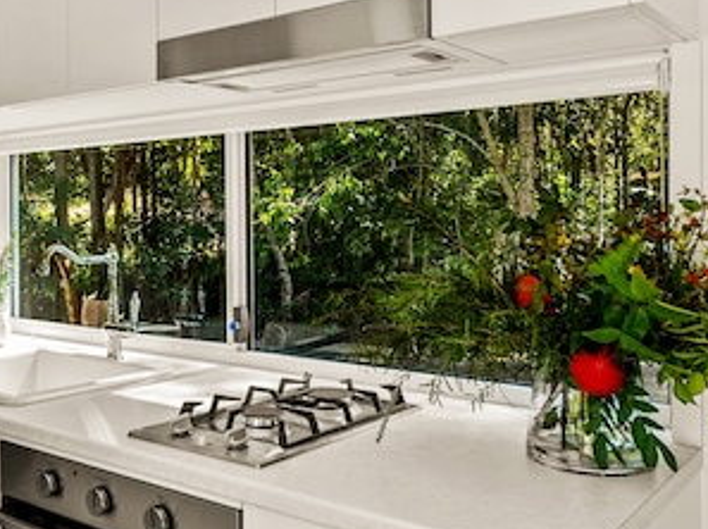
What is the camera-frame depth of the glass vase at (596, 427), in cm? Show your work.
Edge pixels: (525, 433), (668, 433)
Physical size parallel to the image plane ≈ 21.9 cm
Size in the image = 668 - 525 = 143 px
Focal length ≈ 930 px
Depth = focal length * physical size / size in the image = 930 * 21.9 / 143 = 142.4 cm
